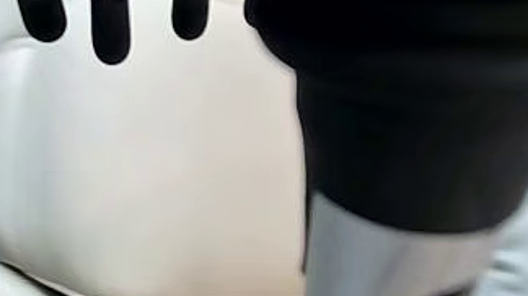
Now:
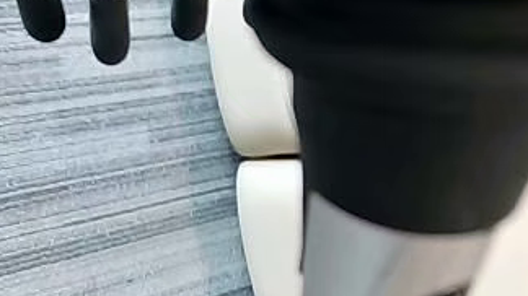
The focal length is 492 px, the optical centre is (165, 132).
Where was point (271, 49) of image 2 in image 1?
on the gripper
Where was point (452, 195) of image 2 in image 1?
on the gripper
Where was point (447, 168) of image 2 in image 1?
on the gripper
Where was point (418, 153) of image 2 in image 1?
on the gripper
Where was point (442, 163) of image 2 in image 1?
on the gripper
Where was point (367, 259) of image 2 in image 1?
on the gripper
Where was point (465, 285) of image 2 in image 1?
on the gripper
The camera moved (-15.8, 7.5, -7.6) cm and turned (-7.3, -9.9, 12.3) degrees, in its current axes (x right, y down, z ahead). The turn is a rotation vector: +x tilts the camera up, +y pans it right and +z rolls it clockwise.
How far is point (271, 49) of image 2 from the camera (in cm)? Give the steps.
Match in image 1: it moves with the camera, so can't triangulate
Estimated depth ≈ 7.0 cm
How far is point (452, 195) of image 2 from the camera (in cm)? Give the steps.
Match in image 1: it moves with the camera, so can't triangulate
Estimated depth ≈ 6.2 cm
